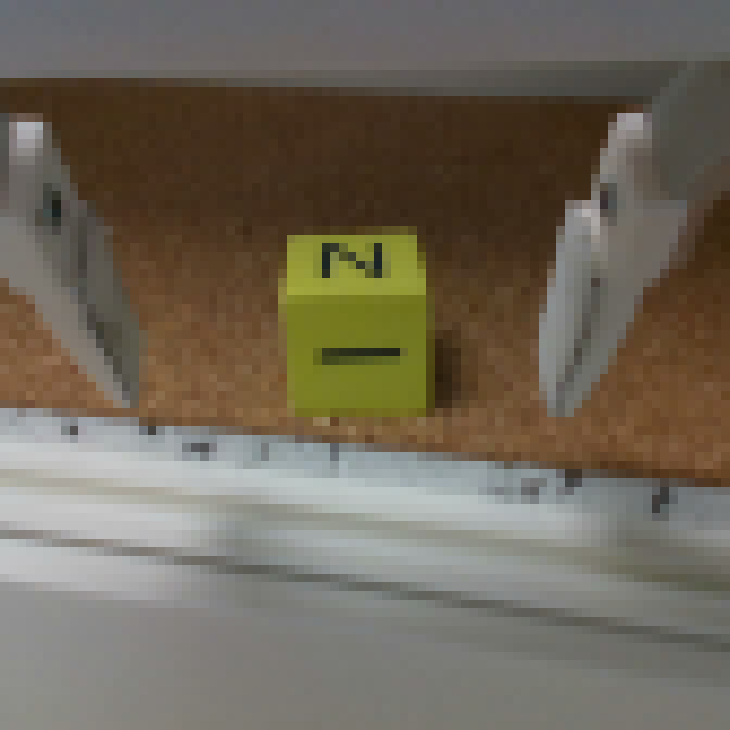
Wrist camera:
The estimated depth of the pale ledge at <369, 456> from the camera is 22cm.
The camera is separated from the yellow block at <360, 325> by 21cm.
As the crow flies, the pale ledge at <369, 456> to the spot at <299, 230> is 13cm.
The spot at <204, 630> has a depth from the camera of 19cm.
From the yellow block at <360, 325> to the spot at <204, 630> it is 7cm.
